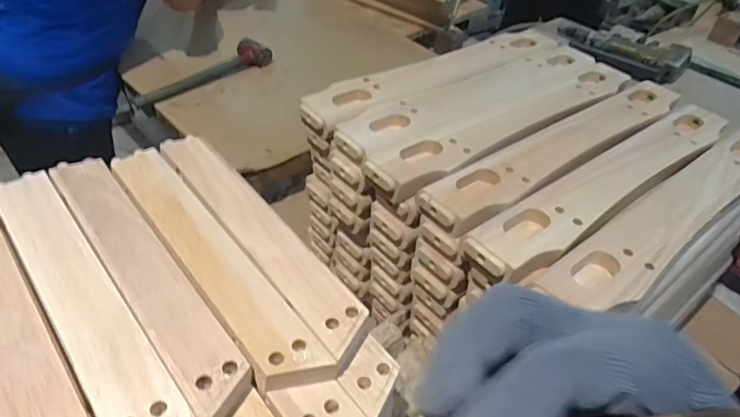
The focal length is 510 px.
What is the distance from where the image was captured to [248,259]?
40.5cm

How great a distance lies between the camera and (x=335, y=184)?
638 millimetres

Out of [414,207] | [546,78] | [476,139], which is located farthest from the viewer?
[546,78]

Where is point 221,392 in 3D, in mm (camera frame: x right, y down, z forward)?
(-93, 115, 321)

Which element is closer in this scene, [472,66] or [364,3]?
[472,66]

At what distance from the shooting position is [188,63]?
1168 mm

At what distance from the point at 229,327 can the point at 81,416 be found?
9.8 centimetres

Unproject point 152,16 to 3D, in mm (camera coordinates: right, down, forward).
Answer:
(-577, -511, 1363)

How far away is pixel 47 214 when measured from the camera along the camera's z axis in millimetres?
423

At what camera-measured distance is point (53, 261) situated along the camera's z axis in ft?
1.27

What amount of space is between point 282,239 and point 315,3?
1.38 m

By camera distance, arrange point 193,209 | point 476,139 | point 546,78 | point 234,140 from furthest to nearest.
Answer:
1. point 234,140
2. point 546,78
3. point 476,139
4. point 193,209

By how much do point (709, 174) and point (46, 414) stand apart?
0.71 metres

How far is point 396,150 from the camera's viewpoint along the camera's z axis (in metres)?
0.60

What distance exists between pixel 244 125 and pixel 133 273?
0.63 metres

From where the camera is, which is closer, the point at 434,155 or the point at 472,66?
the point at 434,155

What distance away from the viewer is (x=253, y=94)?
1.08m

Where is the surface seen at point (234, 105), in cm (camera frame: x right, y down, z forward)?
(-27.2, -20.6, 103.1)

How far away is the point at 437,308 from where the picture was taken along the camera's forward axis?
593 mm

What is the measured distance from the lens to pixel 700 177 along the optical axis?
61.8 cm

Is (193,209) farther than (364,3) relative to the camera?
No

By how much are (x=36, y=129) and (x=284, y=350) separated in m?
0.93

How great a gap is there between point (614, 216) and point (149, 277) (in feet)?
1.52
